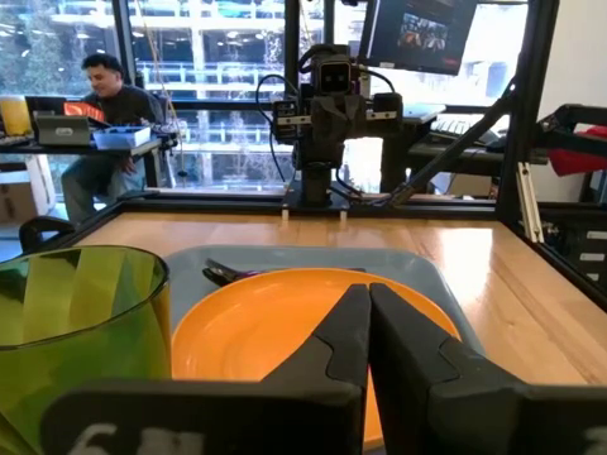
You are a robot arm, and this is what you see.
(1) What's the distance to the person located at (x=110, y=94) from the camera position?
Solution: roughly 255.7cm
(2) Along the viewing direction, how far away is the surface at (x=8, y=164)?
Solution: roughly 325.1cm
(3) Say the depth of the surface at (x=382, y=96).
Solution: roughly 61.0cm
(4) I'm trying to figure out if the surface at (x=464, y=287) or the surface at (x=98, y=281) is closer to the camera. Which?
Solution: the surface at (x=98, y=281)
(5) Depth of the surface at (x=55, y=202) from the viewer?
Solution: roughly 319.8cm
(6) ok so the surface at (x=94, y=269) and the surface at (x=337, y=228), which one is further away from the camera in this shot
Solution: the surface at (x=337, y=228)
